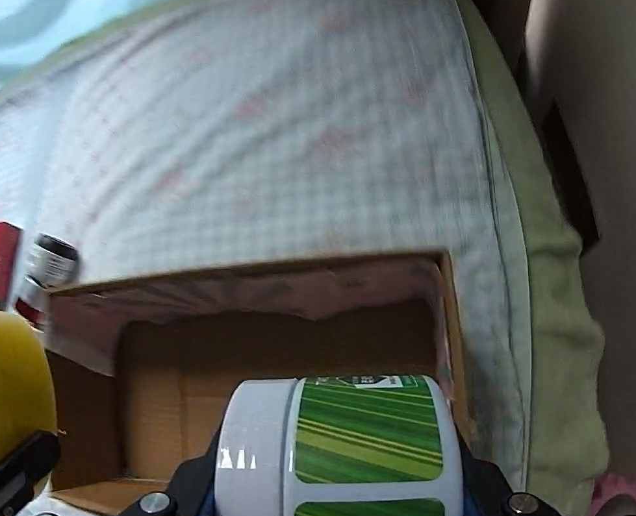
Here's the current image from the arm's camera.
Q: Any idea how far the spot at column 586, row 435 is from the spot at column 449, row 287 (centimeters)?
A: ~20.5 centimeters
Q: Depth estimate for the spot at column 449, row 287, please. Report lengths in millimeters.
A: Looks like 209 millimeters.
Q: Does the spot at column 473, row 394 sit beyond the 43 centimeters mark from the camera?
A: nope
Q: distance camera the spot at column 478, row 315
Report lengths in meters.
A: It's 0.290 meters away.
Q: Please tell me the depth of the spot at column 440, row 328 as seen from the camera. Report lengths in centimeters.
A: About 25.2 centimeters from the camera.
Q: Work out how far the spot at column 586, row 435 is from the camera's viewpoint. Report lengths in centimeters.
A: It's roughly 25.5 centimeters from the lens.
